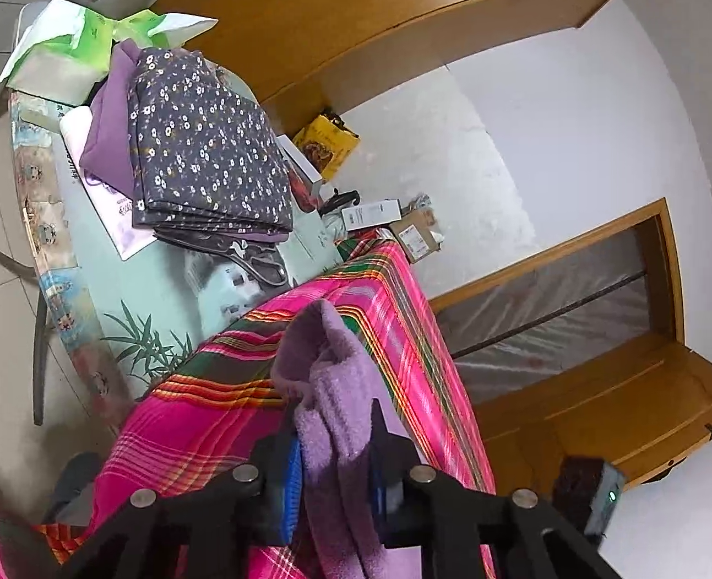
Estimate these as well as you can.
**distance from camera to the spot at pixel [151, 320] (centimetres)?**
24.1 centimetres

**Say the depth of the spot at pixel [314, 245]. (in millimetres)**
636 millimetres

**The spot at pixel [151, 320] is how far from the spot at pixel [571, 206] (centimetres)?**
165.1 centimetres

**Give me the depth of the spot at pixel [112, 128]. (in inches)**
8.1 inches

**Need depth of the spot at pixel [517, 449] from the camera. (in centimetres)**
137.5 centimetres

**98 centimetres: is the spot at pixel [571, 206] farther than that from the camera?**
yes

